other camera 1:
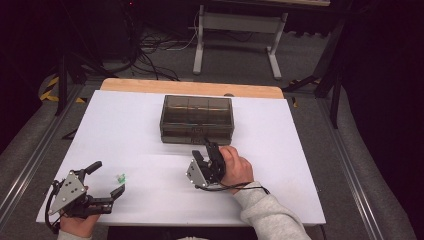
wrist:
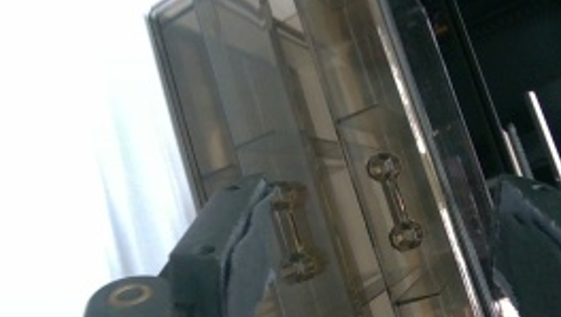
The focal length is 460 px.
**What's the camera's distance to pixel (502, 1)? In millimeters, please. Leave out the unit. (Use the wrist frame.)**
1886

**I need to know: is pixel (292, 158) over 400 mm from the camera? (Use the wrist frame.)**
No.

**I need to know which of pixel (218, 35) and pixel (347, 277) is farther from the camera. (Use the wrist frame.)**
pixel (218, 35)

